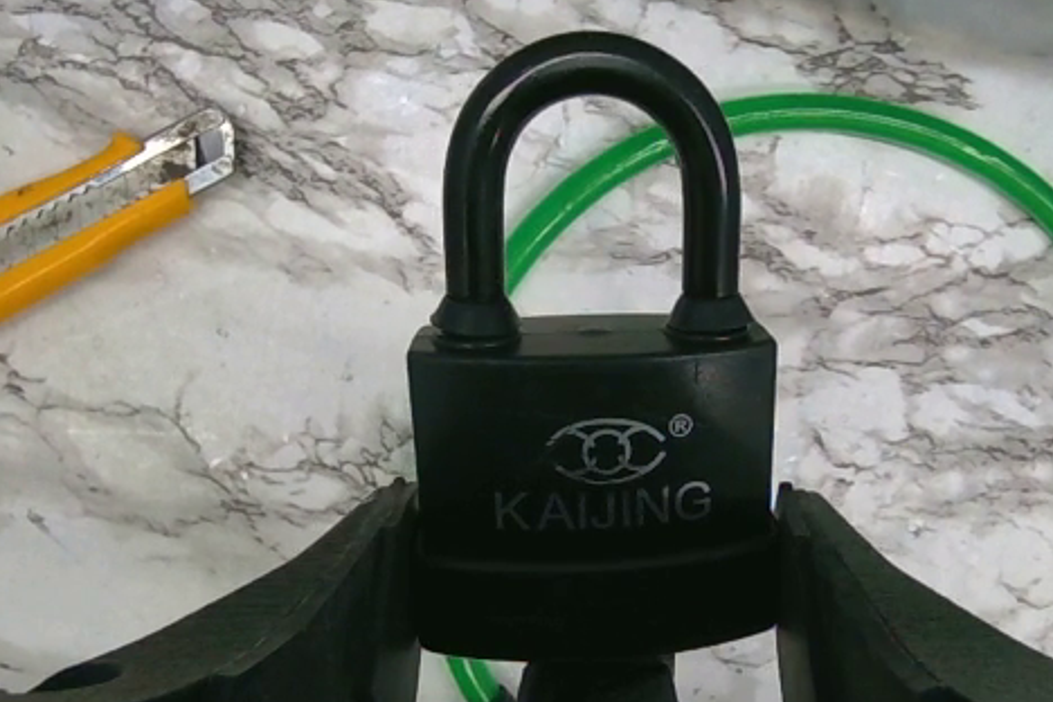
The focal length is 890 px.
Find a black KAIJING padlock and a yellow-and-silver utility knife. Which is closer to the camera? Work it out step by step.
Black KAIJING padlock: at (597, 446), depth: about 12.3 cm
Yellow-and-silver utility knife: at (46, 232), depth: about 25.8 cm
Depths: 12.3 < 25.8
Answer: black KAIJING padlock
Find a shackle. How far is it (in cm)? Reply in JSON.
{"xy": [572, 64], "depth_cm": 11.9}
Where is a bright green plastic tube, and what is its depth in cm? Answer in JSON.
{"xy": [777, 113], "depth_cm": 29.8}
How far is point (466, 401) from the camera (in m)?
0.12
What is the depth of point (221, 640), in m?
0.08
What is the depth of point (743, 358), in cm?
12.5
